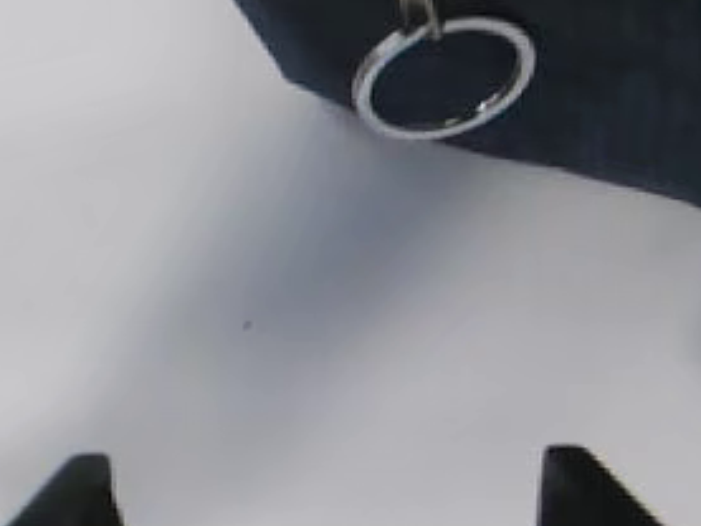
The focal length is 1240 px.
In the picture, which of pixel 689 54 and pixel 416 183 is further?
pixel 416 183

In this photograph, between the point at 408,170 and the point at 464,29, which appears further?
the point at 408,170

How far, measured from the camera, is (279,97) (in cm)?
30.3

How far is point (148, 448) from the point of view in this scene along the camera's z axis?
27.7 cm

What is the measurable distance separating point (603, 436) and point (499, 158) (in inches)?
2.64

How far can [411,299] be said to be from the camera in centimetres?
27.1

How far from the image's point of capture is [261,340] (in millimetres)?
279

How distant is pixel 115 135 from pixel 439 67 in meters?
0.127

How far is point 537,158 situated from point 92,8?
14.0cm

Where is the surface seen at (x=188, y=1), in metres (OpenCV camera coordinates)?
(-0.042, -0.068, 0.323)

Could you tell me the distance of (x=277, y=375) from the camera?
274 mm

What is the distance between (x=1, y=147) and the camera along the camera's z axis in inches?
12.75

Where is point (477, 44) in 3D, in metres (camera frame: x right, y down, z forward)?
(0.021, -0.036, 0.204)

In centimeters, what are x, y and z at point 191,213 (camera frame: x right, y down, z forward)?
(-3.8, -1.2, 29.8)

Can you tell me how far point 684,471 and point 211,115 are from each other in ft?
0.466

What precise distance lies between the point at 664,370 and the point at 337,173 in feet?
0.289

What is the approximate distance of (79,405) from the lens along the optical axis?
28.6 cm

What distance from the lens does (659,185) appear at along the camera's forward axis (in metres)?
0.247

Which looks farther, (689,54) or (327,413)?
(327,413)

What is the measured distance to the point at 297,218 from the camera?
288 mm

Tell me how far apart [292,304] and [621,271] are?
0.239ft
